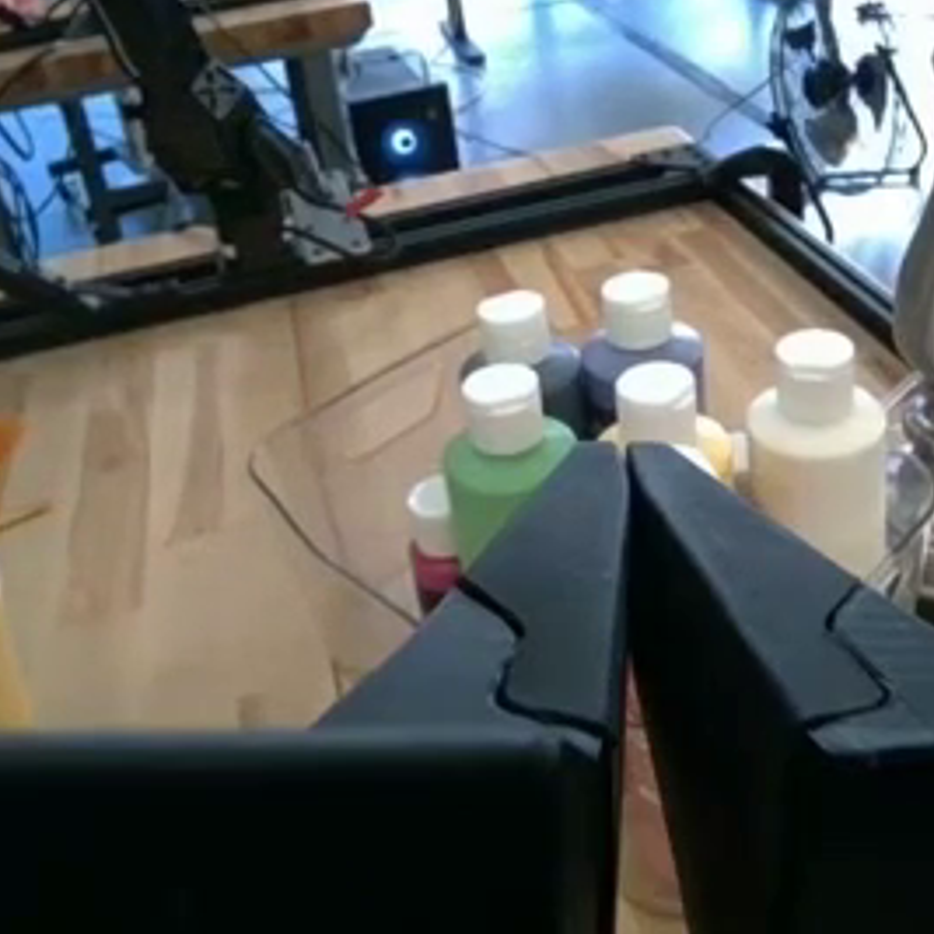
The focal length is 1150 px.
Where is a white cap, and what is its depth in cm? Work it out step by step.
Position in the image: (508, 432)
Edge pixels: (503, 365), (503, 453)
Size in the image = 453 - 365 = 88 px
Actual size ≈ 3.1 cm
Distance from the camera = focal length · actual size / size in the image = 1150 · 3.1 / 88 = 40.5 cm
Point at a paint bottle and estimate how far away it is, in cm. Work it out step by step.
Position in the image: (638, 337)
Edge pixels: (580, 357), (697, 333)
Size in the image = √((697 - 580)² + (357 - 333)²) = 119 px
Actual size ≈ 4.8 cm
Distance from the camera = focal length · actual size / size in the image = 1150 · 4.8 / 119 = 46.4 cm
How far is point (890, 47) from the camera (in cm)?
269.3
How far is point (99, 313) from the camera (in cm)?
83.8
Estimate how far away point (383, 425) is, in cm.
69.5
